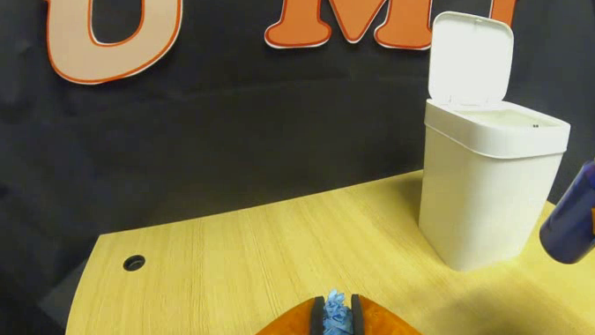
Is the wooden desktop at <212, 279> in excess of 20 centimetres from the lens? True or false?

true

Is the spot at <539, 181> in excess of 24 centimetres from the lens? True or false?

true

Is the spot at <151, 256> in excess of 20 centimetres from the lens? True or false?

true

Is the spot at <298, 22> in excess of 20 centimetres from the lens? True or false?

true

